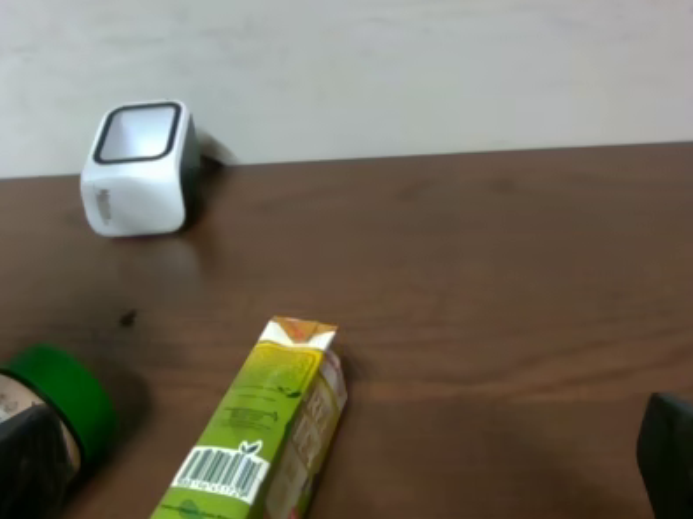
Robot, how far forward along the gripper's axis is the green lid from your fingertips?
0.143 m.
